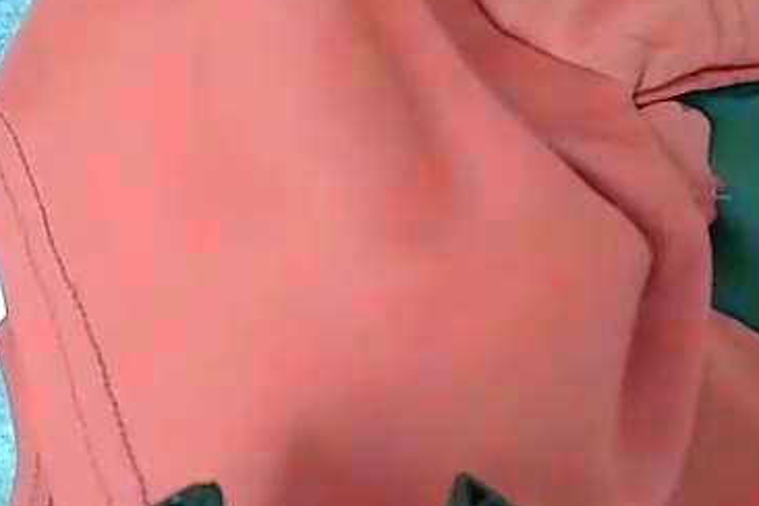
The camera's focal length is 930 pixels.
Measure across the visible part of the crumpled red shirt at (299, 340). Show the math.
True size: about 13.6 cm
Endpoints: (2, 369), (710, 301)
Apparent size = sqrt((710 - 2)^2 + (369 - 301)^2) = 711 px
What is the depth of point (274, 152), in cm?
15.7
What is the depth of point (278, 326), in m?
0.151
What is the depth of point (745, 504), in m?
0.176
